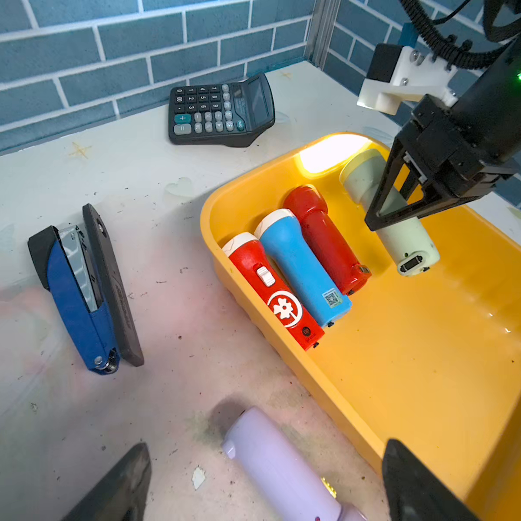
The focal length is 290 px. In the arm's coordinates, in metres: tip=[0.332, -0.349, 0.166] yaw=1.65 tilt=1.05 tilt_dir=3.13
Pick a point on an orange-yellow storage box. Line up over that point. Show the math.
Orange-yellow storage box: at (446, 361)
Spot straight below the gripper: (234, 466)
Error right in the image ~ 0.204 m
Error up in the image ~ 0.084 m
Image right, in the arm's axes = (cos(yaw), sin(yaw)) = (cos(1.65), sin(1.65)) = (-0.079, 0.997)
Image up, in the arm's axes = (-sin(yaw), cos(yaw)) = (-0.997, -0.079)
Move = error right * image right + error up * image up = 0.204 * (-0.079, 0.997) + 0.084 * (-0.997, -0.079) = (-0.100, 0.197) m
Goal = tip + move = (0.332, -0.349) + (-0.100, 0.197) = (0.232, -0.152) m
Distance to move = sqrt((-0.100)**2 + 0.197**2) = 0.221 m
Already lined up (within 0.02 m)? 0.221 >= 0.02, so no
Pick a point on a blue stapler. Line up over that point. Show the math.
Blue stapler: at (85, 285)
Spot straight below the gripper: (234, 466)
Error right in the image ~ -0.135 m
Error up in the image ~ 0.122 m
Image right, in the arm's axes = (cos(yaw), sin(yaw)) = (cos(1.65), sin(1.65)) = (-0.079, 0.997)
Image up, in the arm's axes = (-sin(yaw), cos(yaw)) = (-0.997, -0.079)
Move = error right * image right + error up * image up = -0.135 * (-0.079, 0.997) + 0.122 * (-0.997, -0.079) = (-0.111, -0.144) m
Goal = tip + move = (0.332, -0.349) + (-0.111, -0.144) = (0.221, -0.493) m
Distance to move = sqrt((-0.111)**2 + (-0.144)**2) = 0.182 m
Already lined up (within 0.02 m)? 0.182 >= 0.02, so no
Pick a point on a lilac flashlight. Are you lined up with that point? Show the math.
Lilac flashlight: at (278, 465)
Spot straight below the gripper: (234, 466)
Error right in the image ~ 0.028 m
Error up in the image ~ 0.000 m
Image right, in the arm's axes = (cos(yaw), sin(yaw)) = (cos(1.65), sin(1.65)) = (-0.079, 0.997)
Image up, in the arm's axes = (-sin(yaw), cos(yaw)) = (-0.997, -0.079)
Move = error right * image right + error up * image up = 0.028 * (-0.079, 0.997) + 0.000 * (-0.997, -0.079) = (-0.002, 0.028) m
Goal = tip + move = (0.332, -0.349) + (-0.002, 0.028) = (0.330, -0.321) m
Distance to move = sqrt((-0.002)**2 + 0.028**2) = 0.028 m
Lined up (within 0.02 m)? 0.028 >= 0.02, so no
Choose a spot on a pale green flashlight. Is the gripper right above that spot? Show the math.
Pale green flashlight: at (400, 235)
Spot straight below the gripper: (234, 466)
Error right in the image ~ 0.143 m
Error up in the image ~ 0.174 m
Image right, in the arm's axes = (cos(yaw), sin(yaw)) = (cos(1.65), sin(1.65)) = (-0.079, 0.997)
Image up, in the arm's axes = (-sin(yaw), cos(yaw)) = (-0.997, -0.079)
Move = error right * image right + error up * image up = 0.143 * (-0.079, 0.997) + 0.174 * (-0.997, -0.079) = (-0.185, 0.129) m
Goal = tip + move = (0.332, -0.349) + (-0.185, 0.129) = (0.147, -0.220) m
Distance to move = sqrt((-0.185)**2 + 0.129**2) = 0.226 m
Lined up (within 0.02 m)? 0.226 >= 0.02, so no
